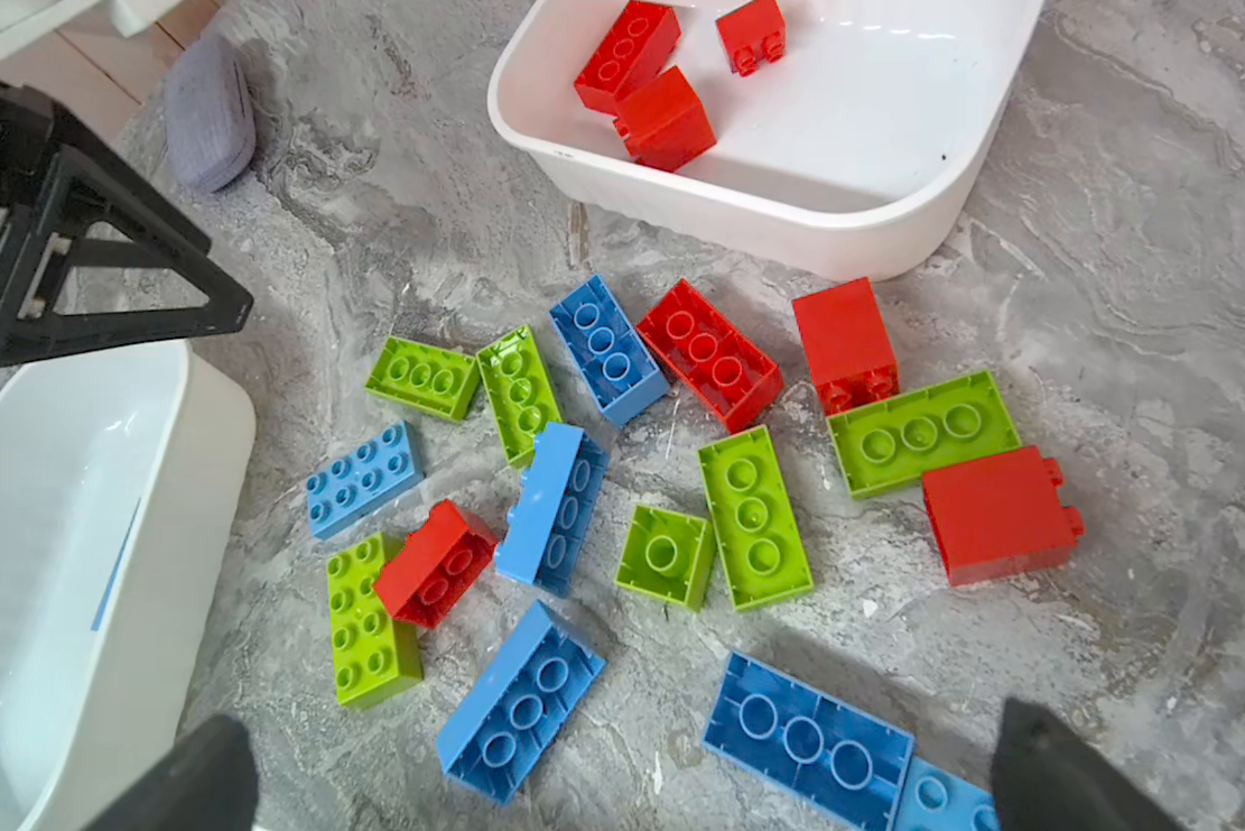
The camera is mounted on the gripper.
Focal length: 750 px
(1) Width of the blue brick seen at <495, 738> please. Use mm. Just the number.
Solution: 38
(2) What's the range from the camera to the green brick seen at <749, 499> in mm? Just the number.
Solution: 303
(3) Which lies at a shorter distance from the camera: the blue brick seen at <495, 738> or the white shallow plastic tub seen at <25, 686>?
Solution: blue brick
